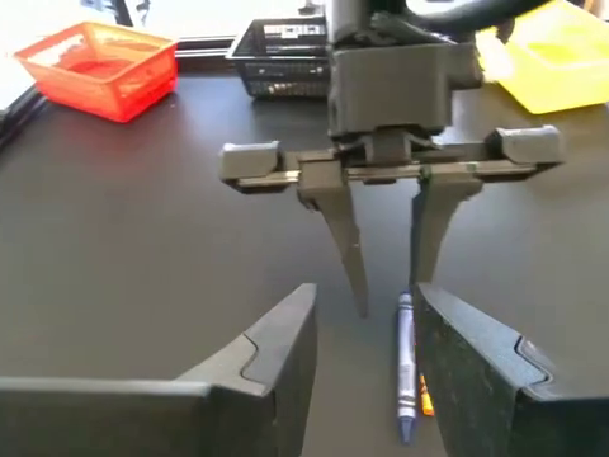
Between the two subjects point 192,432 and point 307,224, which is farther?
point 307,224

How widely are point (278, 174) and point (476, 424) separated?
0.171 m

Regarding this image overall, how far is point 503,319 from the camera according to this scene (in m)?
0.251

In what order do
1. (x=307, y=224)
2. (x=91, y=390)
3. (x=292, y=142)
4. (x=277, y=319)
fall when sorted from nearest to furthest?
1. (x=91, y=390)
2. (x=277, y=319)
3. (x=307, y=224)
4. (x=292, y=142)

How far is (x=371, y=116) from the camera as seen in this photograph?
176 mm

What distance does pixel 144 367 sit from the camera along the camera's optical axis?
0.802 ft

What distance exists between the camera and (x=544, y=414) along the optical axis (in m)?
0.048

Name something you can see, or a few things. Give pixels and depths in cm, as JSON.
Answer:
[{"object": "blue crayon", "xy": [405, 356], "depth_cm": 23.0}]

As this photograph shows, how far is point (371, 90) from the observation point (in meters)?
0.173

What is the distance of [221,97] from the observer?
482mm

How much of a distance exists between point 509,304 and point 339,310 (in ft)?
0.358

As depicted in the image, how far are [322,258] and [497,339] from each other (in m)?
0.228

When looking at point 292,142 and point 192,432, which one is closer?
point 192,432

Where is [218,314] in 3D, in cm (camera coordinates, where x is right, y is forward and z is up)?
(-5.6, 26.8, -5.6)

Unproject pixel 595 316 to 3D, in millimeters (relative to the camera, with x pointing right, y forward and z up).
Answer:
(181, 248, -55)

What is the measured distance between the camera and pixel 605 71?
37.3cm

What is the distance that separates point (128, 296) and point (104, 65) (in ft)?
1.289

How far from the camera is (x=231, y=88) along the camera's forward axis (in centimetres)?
49.7
